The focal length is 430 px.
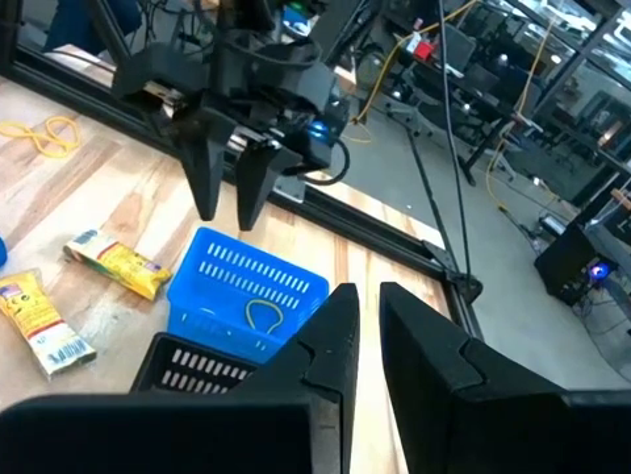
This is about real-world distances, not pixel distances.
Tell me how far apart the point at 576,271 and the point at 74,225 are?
134.72 inches

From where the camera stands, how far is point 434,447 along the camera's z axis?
0.066m

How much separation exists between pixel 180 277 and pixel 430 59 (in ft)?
12.158

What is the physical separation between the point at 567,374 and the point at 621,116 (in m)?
2.815

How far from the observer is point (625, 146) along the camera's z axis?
389.7 centimetres

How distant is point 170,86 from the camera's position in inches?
11.32

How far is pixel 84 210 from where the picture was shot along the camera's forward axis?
46.9 cm

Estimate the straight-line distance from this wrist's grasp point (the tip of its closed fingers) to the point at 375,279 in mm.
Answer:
535

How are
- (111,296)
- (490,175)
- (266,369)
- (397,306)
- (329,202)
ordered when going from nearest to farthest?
(266,369)
(397,306)
(111,296)
(329,202)
(490,175)

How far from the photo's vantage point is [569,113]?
3.958 metres

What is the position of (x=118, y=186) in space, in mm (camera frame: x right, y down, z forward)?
(-234, -61, 521)

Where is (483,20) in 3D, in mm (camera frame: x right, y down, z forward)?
(1512, -1947, 3734)

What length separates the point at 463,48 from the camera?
3640mm

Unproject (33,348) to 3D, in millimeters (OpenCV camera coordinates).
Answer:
(-204, 81, 318)

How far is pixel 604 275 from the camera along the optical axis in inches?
119.67

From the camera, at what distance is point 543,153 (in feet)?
13.789

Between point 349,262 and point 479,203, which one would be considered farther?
point 479,203

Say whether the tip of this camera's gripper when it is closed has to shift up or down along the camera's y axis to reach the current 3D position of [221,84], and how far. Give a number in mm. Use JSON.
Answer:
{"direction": "up", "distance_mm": 129}

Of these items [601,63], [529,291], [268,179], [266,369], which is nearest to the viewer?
[266,369]

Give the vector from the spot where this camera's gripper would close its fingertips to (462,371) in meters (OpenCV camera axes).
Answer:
(0.005, 0.002, -0.047)

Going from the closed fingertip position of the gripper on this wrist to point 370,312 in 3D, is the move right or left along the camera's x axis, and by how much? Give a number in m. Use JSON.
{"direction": "right", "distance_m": 0.057}

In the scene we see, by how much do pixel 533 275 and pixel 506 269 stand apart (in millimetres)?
321

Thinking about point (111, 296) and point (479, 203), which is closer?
point (111, 296)

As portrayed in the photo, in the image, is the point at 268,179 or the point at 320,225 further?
the point at 320,225

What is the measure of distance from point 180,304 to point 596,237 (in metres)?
3.528

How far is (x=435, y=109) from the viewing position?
4.297 metres

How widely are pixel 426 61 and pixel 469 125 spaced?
1.074 metres
